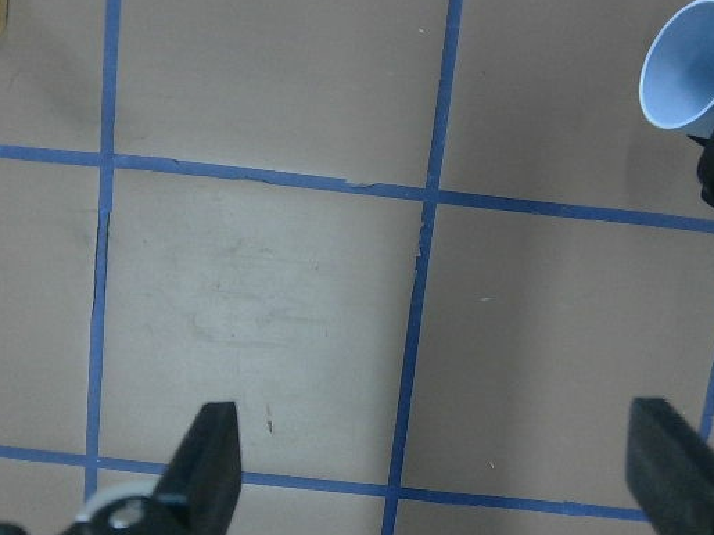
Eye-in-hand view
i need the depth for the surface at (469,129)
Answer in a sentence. From where the picture was taken, the surface at (469,129) is about 0.462 m away.
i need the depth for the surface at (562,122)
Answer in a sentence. From where the picture was taken, the surface at (562,122) is about 0.458 m away.
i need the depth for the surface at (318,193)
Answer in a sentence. From where the picture was taken, the surface at (318,193) is about 0.473 m away.
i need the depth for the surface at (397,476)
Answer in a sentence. From where the picture was taken, the surface at (397,476) is about 0.510 m away.
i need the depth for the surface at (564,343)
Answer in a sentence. From where the picture was taken, the surface at (564,343) is about 0.486 m away.
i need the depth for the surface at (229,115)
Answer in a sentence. From where the picture was taken, the surface at (229,115) is about 0.466 m away.
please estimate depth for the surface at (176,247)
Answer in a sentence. The z-distance from the camera to the surface at (176,247) is 0.484 m.
